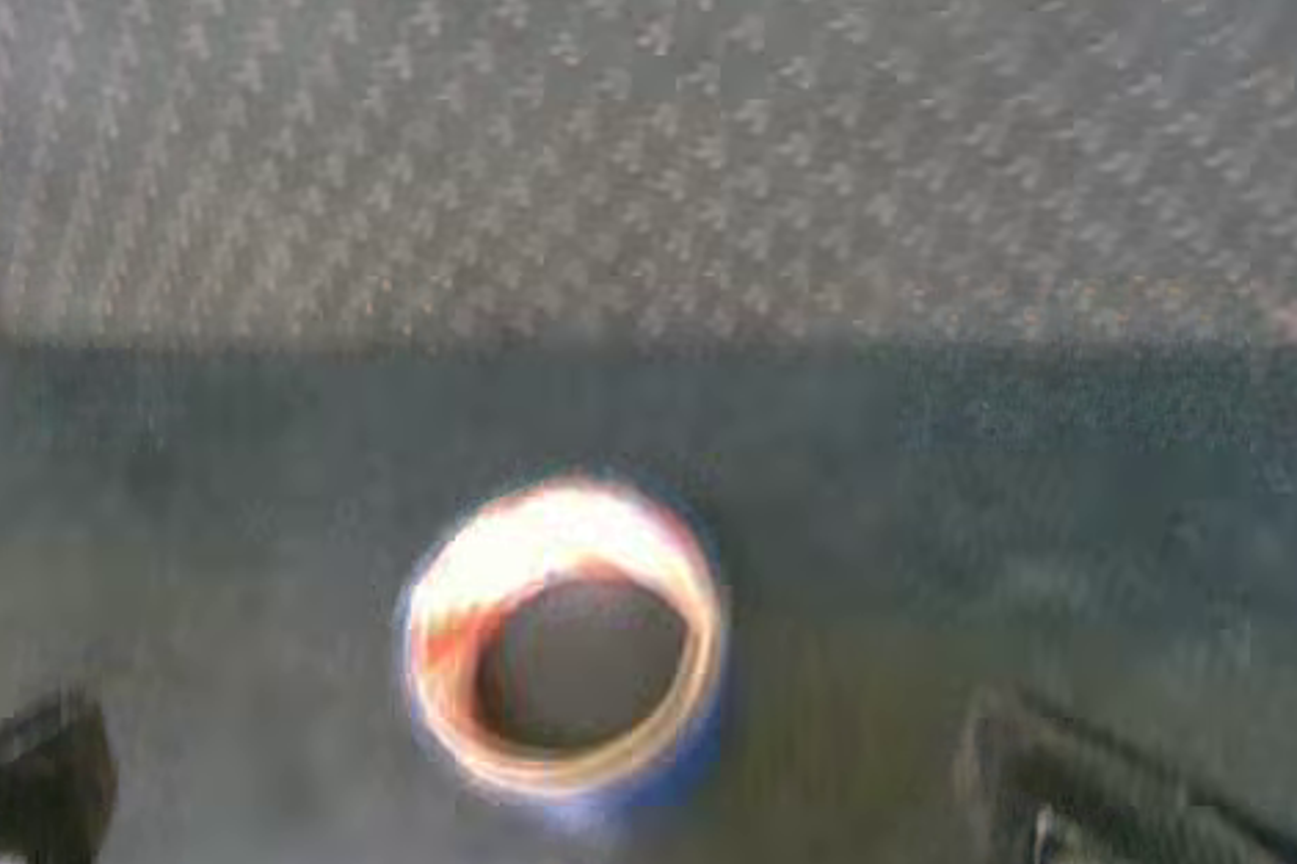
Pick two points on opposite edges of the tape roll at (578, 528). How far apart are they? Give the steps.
Physical span ≈ 9.1 cm
Edges: (401, 650), (724, 650)
Apparent span = 724 − 401 = 323 px
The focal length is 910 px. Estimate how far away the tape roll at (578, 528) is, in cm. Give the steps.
Depth = focal length × physical span ÷ apparent span = 910 × 9.1 ÷ 323 = 25.6 cm
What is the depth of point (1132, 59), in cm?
22.6
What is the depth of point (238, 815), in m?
0.295
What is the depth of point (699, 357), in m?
0.343
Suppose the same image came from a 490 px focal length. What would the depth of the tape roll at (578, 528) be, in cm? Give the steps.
Depth = focal length × physical span ÷ apparent span = 490 × 9.1 ÷ 323 = 13.8 cm
